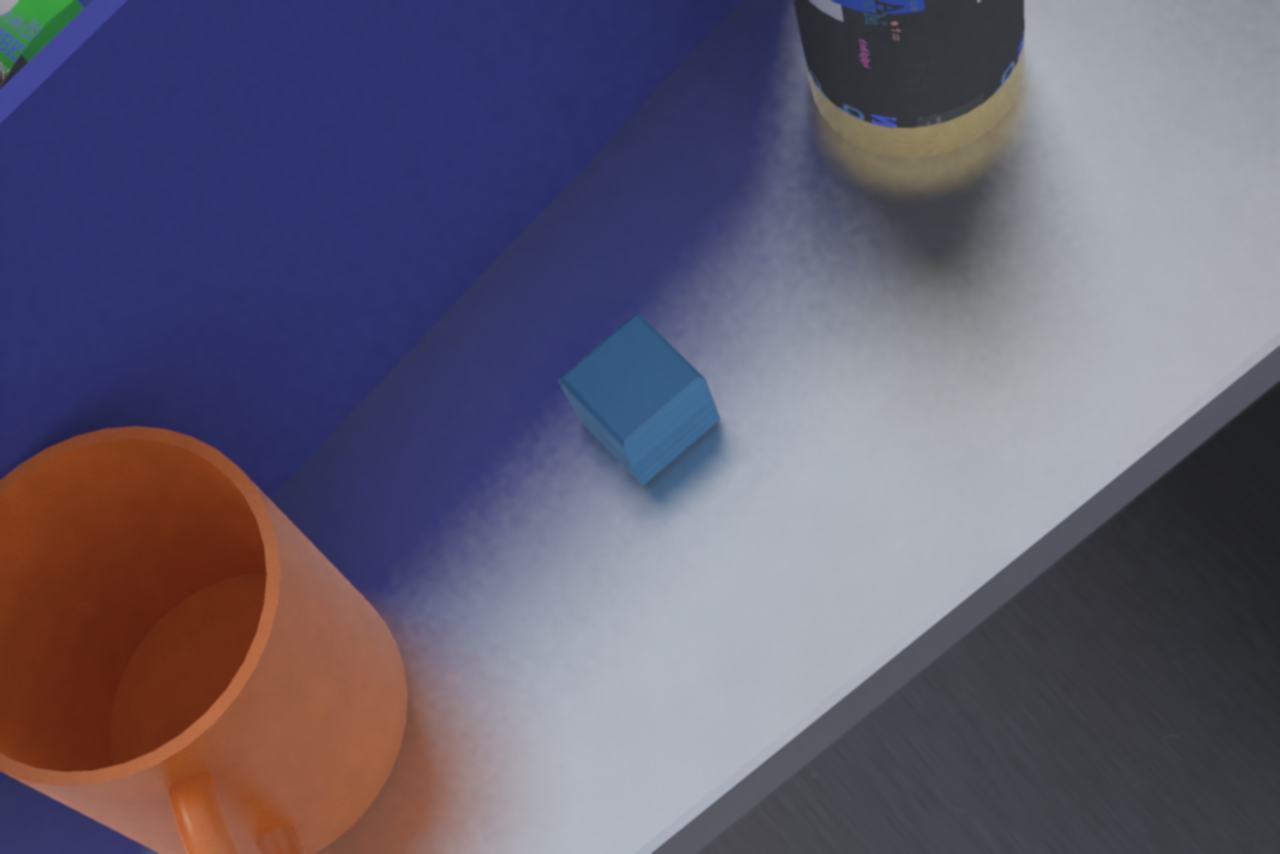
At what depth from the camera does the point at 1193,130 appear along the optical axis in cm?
52.1

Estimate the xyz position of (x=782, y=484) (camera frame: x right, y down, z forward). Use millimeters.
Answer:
(36, 15, 502)

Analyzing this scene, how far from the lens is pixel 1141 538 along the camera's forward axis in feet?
4.06

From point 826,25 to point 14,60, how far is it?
20.5cm

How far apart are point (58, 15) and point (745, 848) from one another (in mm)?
825

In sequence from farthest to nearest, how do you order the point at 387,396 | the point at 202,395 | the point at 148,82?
the point at 387,396
the point at 202,395
the point at 148,82

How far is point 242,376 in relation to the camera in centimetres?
48.7

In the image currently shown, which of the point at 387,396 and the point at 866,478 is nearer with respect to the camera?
the point at 866,478

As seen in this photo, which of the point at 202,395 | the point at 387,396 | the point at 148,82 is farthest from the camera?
the point at 387,396

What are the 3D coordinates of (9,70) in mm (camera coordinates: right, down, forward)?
(-159, -90, 495)

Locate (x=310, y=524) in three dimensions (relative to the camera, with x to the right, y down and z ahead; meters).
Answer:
(-0.088, 0.026, 0.523)

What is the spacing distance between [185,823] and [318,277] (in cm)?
14.4

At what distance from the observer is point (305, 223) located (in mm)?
471

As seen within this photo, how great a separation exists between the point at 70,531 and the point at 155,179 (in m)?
0.09

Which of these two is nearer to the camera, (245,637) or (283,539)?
(283,539)

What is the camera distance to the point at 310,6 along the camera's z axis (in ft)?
1.40

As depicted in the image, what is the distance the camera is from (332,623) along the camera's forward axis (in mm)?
446

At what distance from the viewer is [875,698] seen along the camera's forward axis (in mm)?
496

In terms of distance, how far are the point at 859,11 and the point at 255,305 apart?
0.534ft

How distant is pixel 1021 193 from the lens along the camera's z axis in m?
0.52

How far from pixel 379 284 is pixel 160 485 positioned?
8.3 cm

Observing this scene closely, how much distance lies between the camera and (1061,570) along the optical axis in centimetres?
124.0

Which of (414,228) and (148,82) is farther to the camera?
(414,228)
